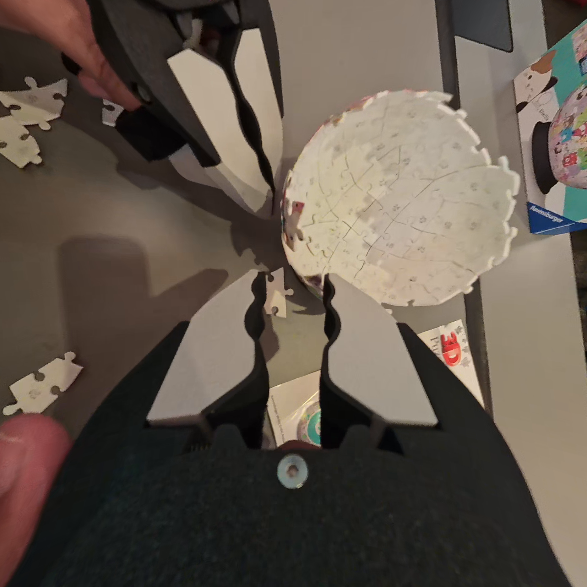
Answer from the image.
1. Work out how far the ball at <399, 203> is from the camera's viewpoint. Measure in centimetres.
19.1cm
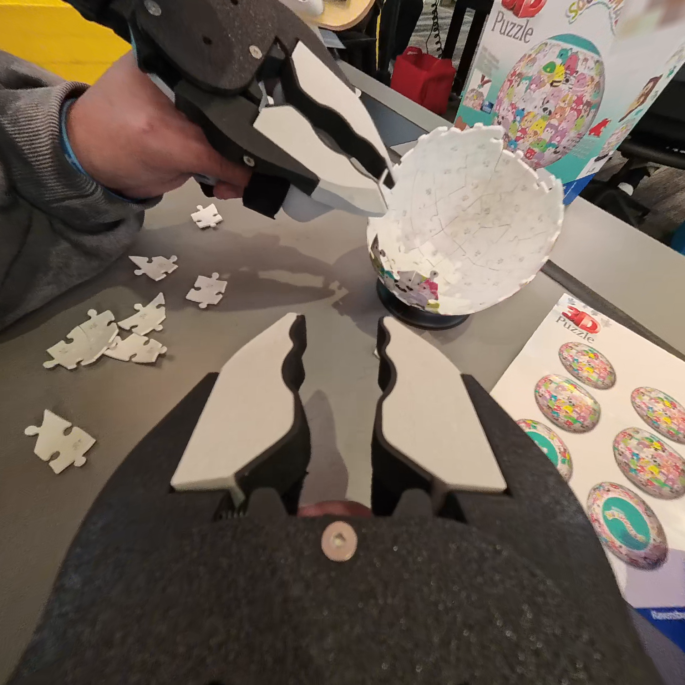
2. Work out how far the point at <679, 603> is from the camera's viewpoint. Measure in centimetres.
15.8cm
